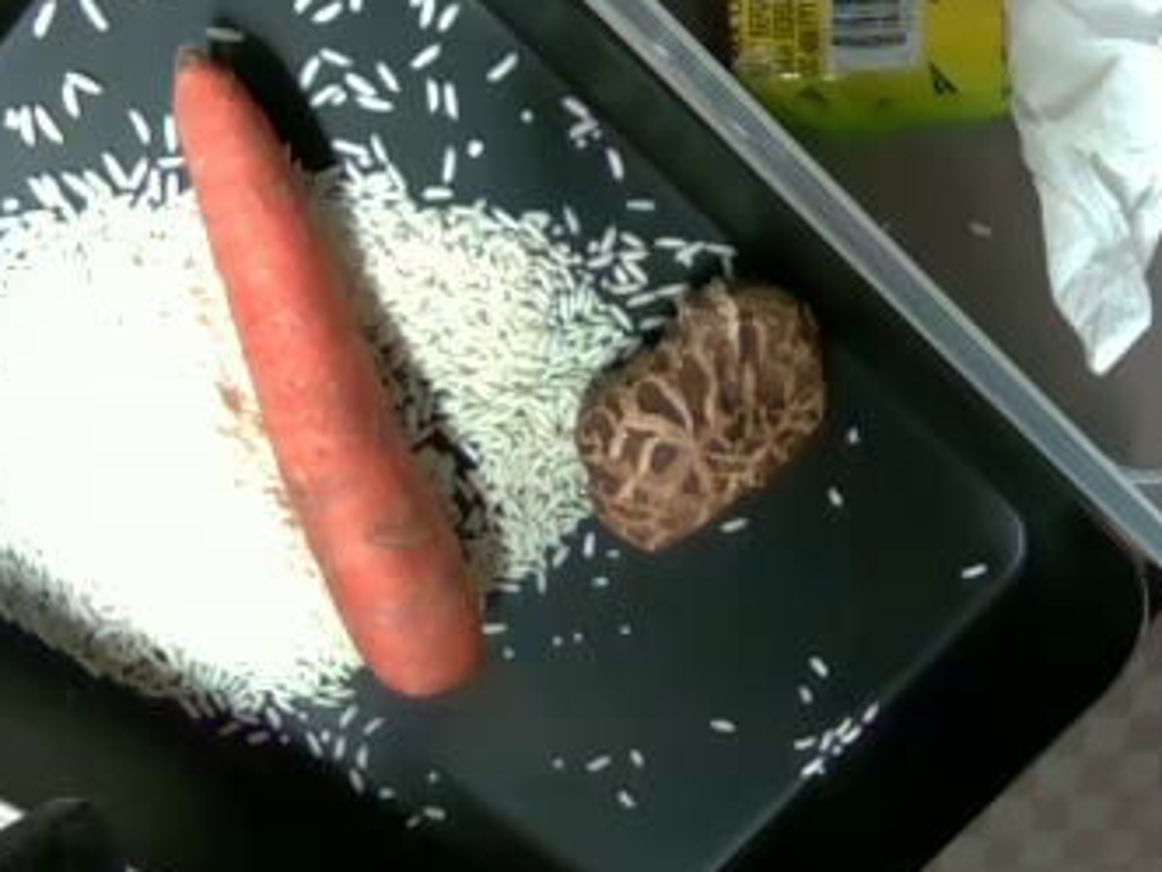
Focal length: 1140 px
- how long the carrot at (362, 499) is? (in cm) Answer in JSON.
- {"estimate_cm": 13.3}
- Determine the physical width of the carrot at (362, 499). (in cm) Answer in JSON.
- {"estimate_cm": 2.3}
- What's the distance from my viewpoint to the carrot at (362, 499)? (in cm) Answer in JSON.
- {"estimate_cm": 22.7}
